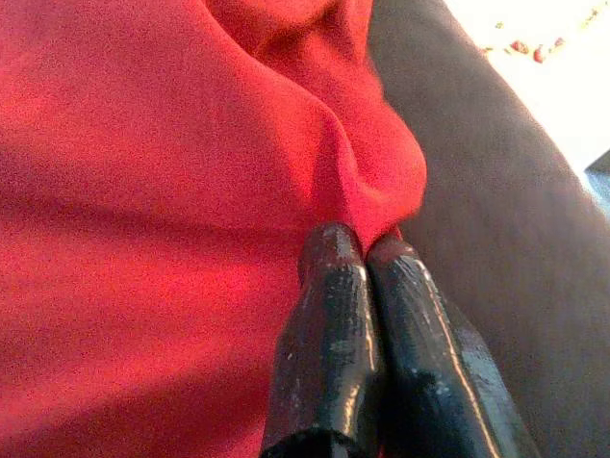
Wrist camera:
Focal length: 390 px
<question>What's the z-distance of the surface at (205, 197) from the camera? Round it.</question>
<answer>about 0.10 m</answer>
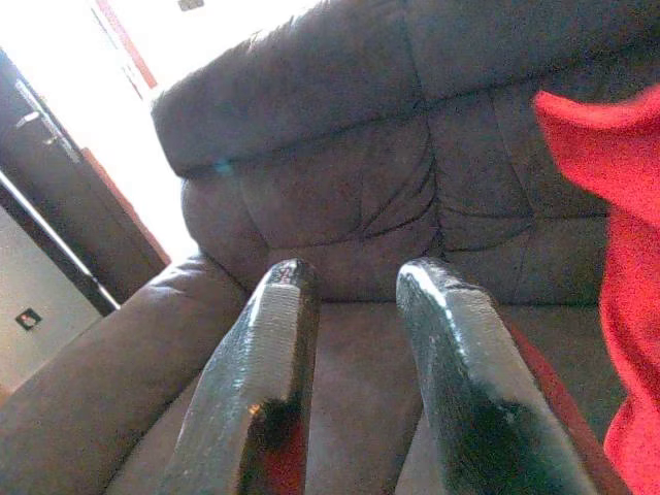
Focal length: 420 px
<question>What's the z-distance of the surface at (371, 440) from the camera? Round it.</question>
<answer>about 0.50 m</answer>
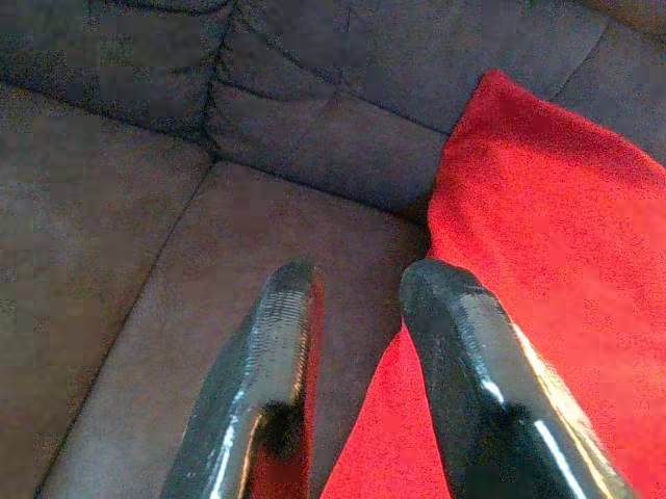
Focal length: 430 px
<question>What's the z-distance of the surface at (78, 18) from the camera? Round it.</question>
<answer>about 0.42 m</answer>
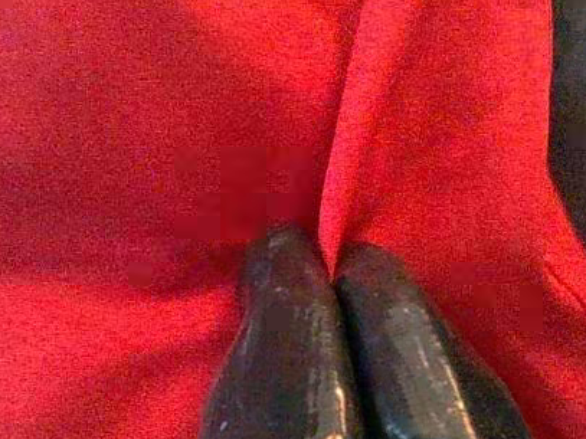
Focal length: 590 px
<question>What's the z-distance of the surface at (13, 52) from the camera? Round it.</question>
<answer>about 0.09 m</answer>
